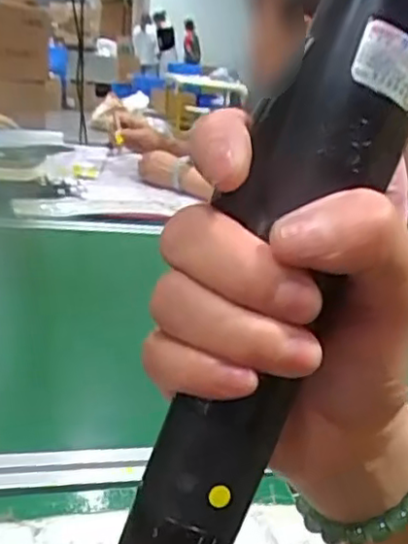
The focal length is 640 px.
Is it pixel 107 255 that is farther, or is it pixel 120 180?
pixel 120 180

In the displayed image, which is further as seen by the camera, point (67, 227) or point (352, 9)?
point (67, 227)

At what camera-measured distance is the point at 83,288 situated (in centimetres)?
83.5

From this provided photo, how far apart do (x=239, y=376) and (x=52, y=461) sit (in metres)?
0.31

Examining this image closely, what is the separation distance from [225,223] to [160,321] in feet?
0.11

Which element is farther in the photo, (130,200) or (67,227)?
(130,200)

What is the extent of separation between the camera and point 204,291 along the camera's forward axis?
0.17m

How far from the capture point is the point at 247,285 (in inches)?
6.68

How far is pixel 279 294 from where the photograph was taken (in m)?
0.17

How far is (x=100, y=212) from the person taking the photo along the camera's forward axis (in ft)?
3.54

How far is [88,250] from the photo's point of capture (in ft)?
3.04

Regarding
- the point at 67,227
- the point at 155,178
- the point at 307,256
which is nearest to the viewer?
the point at 307,256

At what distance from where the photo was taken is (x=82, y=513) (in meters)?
0.39

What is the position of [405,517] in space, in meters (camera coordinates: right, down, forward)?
(0.078, 0.094, 0.231)

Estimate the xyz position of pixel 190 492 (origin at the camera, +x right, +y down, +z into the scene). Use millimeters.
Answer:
(-4, 63, 177)

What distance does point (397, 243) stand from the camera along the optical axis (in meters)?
0.17

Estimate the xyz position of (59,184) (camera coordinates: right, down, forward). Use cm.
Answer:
(-24.5, -14.4, 118.4)

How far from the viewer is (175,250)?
7.22 inches

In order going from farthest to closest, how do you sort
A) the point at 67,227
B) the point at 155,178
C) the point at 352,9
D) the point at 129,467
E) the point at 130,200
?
the point at 155,178, the point at 130,200, the point at 67,227, the point at 129,467, the point at 352,9

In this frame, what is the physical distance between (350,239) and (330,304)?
0.03 m

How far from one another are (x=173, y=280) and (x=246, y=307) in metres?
0.02

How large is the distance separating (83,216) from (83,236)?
0.333 ft

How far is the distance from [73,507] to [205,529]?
248 millimetres
